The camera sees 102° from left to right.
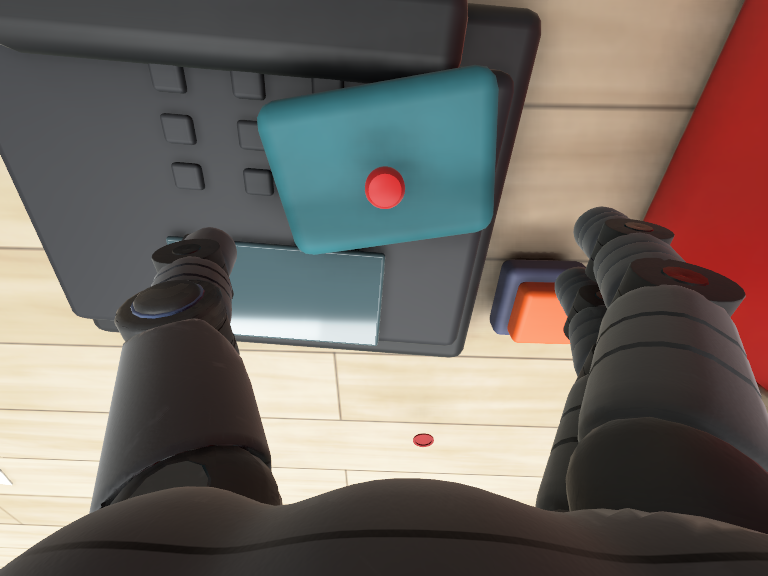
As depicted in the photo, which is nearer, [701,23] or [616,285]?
[616,285]

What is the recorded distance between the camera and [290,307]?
10.37 inches

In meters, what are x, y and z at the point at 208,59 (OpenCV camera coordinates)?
(-0.101, -0.132, 0.180)

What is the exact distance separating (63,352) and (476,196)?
1.839 ft

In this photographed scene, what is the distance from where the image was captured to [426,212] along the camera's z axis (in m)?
0.185

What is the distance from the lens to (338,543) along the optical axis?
0.091 feet

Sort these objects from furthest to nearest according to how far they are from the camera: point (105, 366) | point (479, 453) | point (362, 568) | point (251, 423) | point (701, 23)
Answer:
point (479, 453), point (105, 366), point (701, 23), point (251, 423), point (362, 568)

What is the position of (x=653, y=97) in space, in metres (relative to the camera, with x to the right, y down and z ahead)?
(0.217, -0.154, 0.250)

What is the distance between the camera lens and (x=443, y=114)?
15.8cm

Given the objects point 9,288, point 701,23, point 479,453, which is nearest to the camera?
point 701,23

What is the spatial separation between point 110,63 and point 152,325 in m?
0.216

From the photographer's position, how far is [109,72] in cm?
19.5

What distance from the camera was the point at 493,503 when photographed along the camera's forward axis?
0.034m

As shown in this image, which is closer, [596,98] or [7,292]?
[596,98]

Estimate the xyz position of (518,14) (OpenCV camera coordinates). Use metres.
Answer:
(0.088, -0.178, 0.203)

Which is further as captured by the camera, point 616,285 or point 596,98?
point 596,98

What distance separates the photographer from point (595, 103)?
0.832 ft

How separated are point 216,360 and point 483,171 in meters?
0.161

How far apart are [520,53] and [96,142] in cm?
29.6

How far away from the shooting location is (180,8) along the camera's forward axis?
0.165 m

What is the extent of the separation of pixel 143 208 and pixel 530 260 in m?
0.335

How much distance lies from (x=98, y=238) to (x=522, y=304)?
359 millimetres

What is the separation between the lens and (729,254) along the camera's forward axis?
22.1cm
